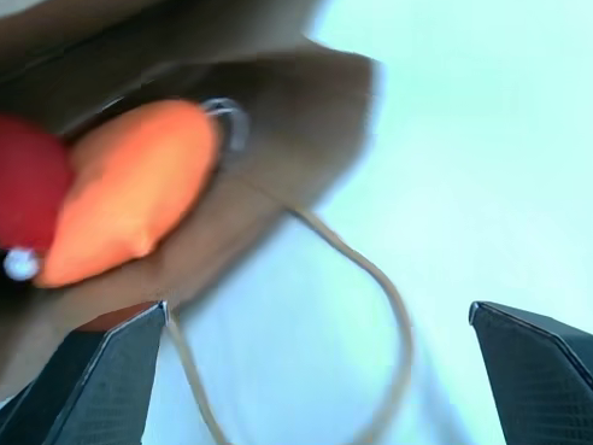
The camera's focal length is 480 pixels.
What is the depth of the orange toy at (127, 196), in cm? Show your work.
Physical size ~ 4.6 cm
Edge pixels: (75, 182), (185, 213)
Apparent size = sqrt((185 - 75)**2 + (213 - 182)**2) = 114 px
Depth = focal length * physical size / apparent size = 480 * 4.6 / 114 = 19.4 cm
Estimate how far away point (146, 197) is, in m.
0.187
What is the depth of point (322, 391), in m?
0.154
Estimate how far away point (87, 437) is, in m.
0.064
